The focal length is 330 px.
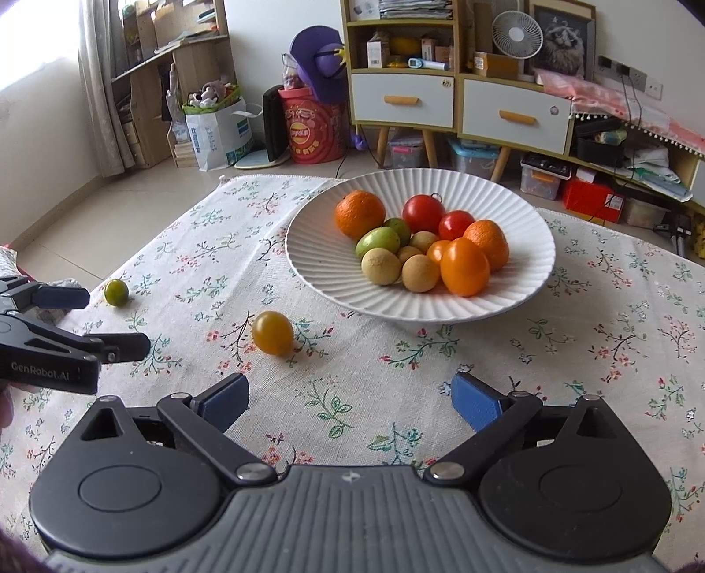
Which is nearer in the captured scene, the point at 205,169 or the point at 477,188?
the point at 477,188

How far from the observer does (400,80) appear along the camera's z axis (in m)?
0.91

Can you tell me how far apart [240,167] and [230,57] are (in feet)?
2.27

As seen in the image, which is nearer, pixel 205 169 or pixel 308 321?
pixel 308 321

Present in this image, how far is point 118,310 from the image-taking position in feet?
0.89

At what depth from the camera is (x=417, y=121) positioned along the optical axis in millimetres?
994

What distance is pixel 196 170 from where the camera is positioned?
150.3 centimetres

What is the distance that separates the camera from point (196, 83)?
1279 millimetres

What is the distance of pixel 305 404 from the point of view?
0.19 metres

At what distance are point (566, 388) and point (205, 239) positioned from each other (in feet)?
1.21

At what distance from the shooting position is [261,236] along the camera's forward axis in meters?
0.33

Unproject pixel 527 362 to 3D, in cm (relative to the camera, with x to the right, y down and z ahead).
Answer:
(11.9, 4.2, 19.4)

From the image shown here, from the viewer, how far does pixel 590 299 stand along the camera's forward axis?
228 millimetres

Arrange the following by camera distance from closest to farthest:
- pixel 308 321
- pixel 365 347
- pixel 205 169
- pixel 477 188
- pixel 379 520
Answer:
pixel 379 520
pixel 365 347
pixel 308 321
pixel 477 188
pixel 205 169

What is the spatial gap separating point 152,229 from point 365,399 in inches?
49.67

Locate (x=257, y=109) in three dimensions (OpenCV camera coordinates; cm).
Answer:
(-45.2, -92.4, 136.3)

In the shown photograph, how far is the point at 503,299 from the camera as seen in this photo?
183 millimetres

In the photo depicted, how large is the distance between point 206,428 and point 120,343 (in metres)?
0.14

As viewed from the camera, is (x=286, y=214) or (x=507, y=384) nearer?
(x=507, y=384)

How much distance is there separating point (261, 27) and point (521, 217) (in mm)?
1615

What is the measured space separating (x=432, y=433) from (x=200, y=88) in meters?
1.82

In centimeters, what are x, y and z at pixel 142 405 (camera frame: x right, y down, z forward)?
(-15.0, 7.6, 19.4)

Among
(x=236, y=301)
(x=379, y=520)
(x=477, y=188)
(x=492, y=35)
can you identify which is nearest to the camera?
(x=379, y=520)
